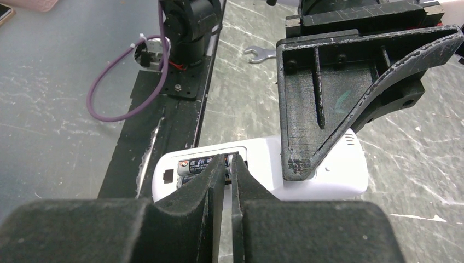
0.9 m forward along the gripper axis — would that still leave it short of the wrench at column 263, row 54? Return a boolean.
false
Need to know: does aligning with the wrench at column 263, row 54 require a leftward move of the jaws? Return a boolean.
false
